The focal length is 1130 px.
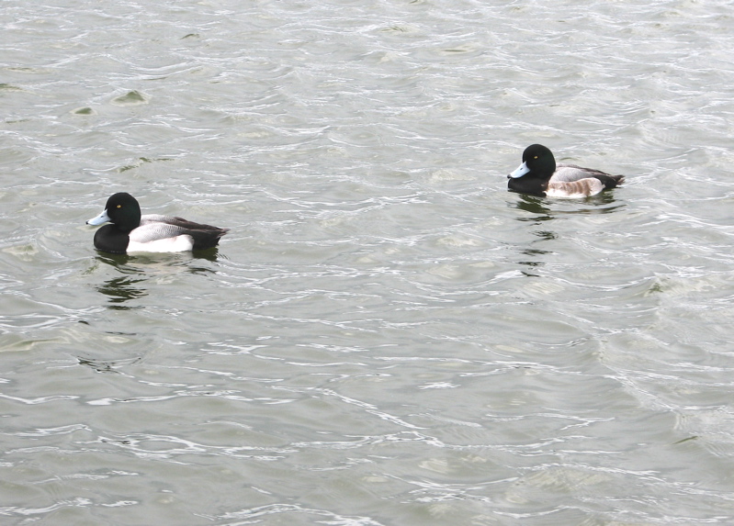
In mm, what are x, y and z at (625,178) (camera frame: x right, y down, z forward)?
(3487, -1142, 15195)

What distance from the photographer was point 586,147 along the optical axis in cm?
1642

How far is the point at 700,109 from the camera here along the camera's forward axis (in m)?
17.9

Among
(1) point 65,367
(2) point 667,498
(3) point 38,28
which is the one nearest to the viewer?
(2) point 667,498

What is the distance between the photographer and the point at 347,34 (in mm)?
21906

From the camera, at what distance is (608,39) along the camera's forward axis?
21.9 meters

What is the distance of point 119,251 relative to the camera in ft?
41.7

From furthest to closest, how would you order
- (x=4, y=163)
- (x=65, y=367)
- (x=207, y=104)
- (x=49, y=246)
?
1. (x=207, y=104)
2. (x=4, y=163)
3. (x=49, y=246)
4. (x=65, y=367)

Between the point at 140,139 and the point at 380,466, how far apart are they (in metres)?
9.31

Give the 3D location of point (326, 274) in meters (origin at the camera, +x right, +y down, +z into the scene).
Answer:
(-0.43, 0.13, 11.98)

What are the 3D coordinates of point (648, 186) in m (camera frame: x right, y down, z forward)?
(3.72, -1.01, 14.89)

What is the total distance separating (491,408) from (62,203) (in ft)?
23.1

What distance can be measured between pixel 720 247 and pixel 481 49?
30.7 ft

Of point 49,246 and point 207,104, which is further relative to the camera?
point 207,104

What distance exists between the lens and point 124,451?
330 inches

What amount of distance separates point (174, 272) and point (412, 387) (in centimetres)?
381

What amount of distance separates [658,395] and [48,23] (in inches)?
654

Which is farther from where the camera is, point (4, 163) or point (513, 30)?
point (513, 30)

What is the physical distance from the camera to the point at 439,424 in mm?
8852

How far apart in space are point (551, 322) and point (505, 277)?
130 cm

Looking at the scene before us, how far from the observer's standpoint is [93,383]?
9469 mm

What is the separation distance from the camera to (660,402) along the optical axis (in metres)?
9.22
